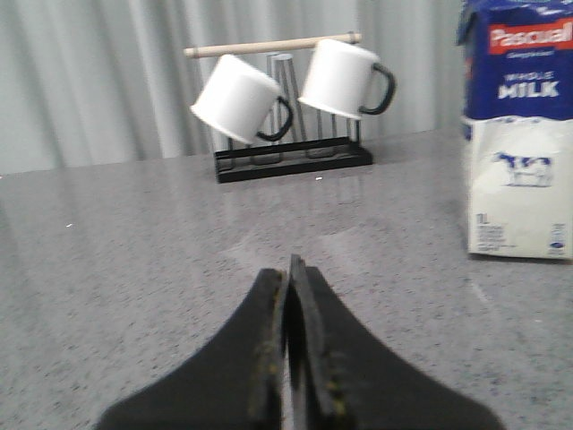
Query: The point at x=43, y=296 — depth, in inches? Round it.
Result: 14 inches
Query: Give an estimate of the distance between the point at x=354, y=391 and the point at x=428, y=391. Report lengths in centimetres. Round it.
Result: 1 centimetre
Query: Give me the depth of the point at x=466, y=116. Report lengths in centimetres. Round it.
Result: 34 centimetres
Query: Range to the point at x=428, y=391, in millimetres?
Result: 64 millimetres
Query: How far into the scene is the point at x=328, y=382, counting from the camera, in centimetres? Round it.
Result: 7 centimetres
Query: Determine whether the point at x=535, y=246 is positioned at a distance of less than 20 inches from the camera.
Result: yes
